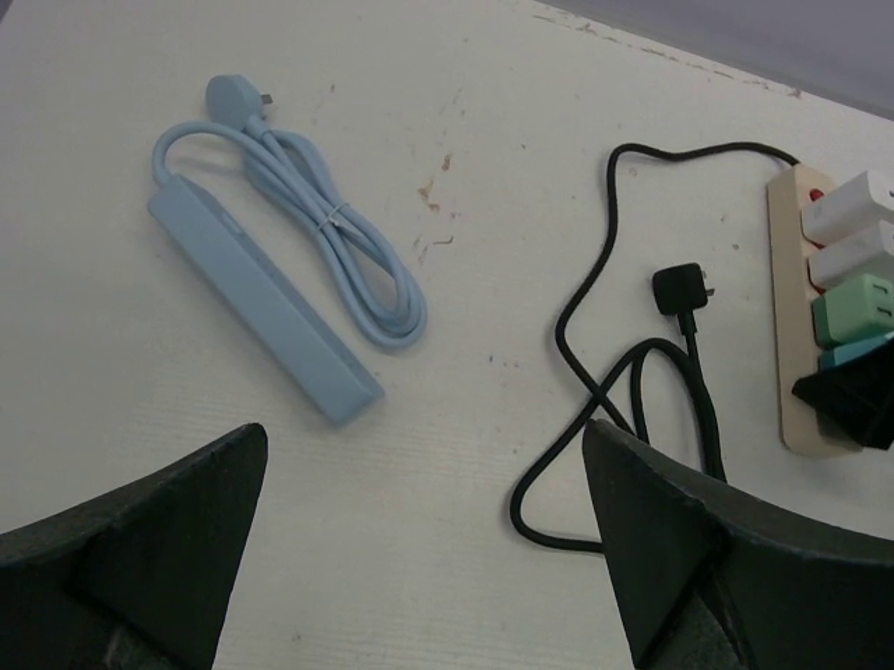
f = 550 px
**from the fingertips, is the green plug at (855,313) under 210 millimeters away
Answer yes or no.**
no

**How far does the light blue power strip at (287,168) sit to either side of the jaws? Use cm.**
left by 10 centimeters

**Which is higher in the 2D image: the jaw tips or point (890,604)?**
the jaw tips

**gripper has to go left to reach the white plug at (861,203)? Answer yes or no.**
no

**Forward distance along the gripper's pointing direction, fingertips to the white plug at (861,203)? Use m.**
0.27 meters

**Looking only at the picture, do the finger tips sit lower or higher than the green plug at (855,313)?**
lower

